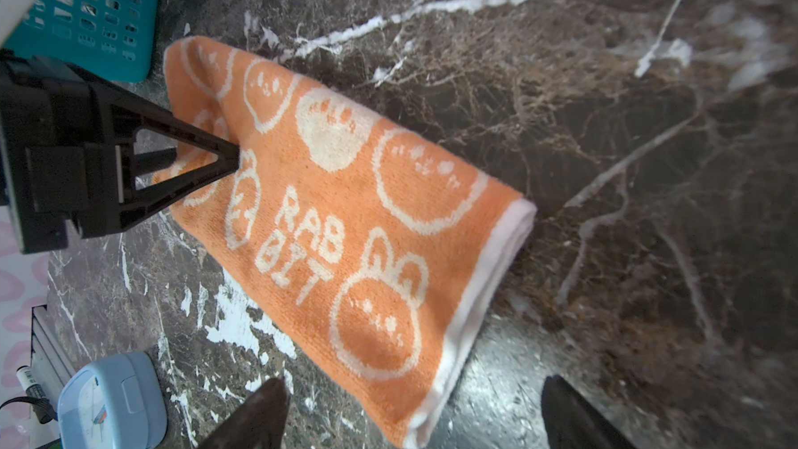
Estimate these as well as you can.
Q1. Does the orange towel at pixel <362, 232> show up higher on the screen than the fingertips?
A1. Yes.

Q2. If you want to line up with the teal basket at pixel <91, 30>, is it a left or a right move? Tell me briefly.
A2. My answer: left.

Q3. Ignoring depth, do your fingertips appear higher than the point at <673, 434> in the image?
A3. Yes.

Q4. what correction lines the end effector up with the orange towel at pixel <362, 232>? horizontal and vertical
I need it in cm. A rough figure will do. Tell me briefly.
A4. That's 2 cm left and 2 cm up.

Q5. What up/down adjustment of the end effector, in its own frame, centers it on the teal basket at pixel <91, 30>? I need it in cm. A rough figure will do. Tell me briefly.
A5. The teal basket at pixel <91, 30> is 11 cm up.

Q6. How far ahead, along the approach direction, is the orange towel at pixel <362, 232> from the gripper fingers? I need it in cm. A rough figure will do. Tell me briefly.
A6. Estimated 7 cm.

